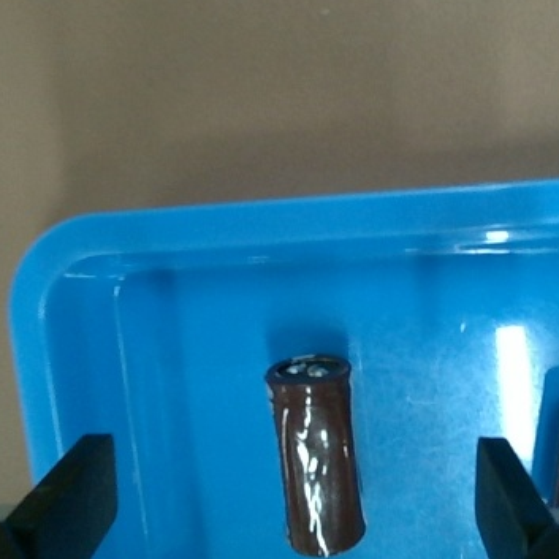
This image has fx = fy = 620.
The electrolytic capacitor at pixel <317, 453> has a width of 0.025 metres.
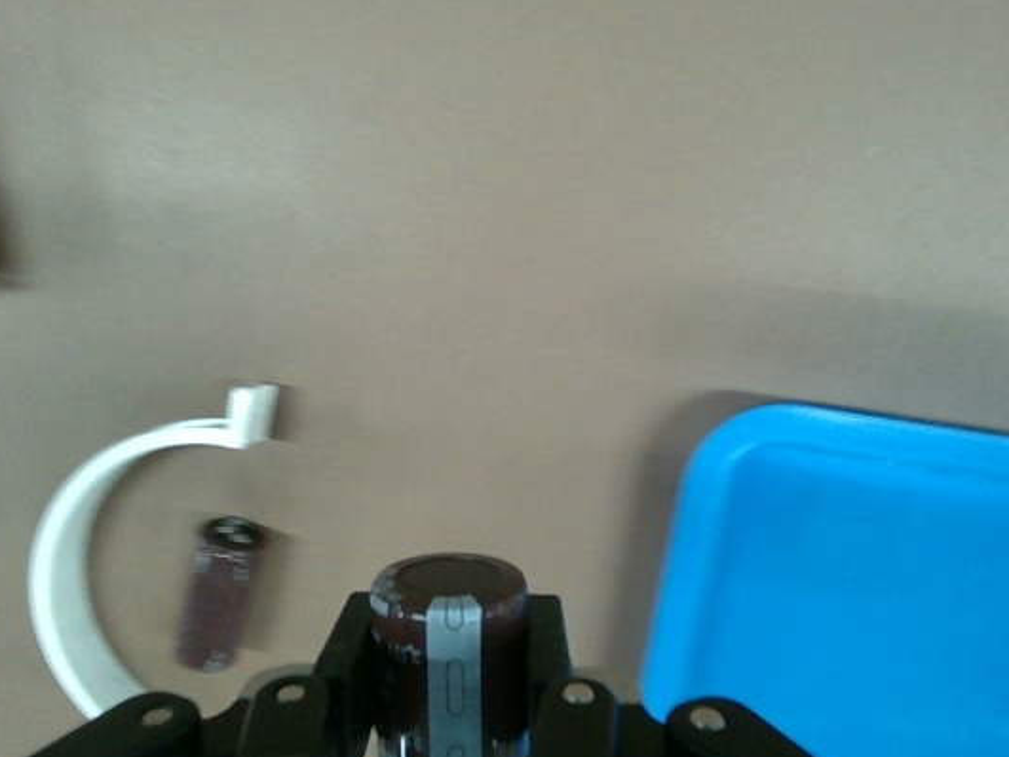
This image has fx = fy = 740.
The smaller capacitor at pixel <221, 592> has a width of 0.028 metres.
